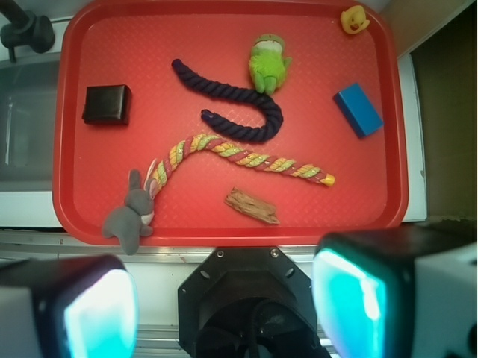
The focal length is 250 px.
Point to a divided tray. no divided tray in view
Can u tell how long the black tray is not in the image
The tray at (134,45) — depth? approximately 0.287 m
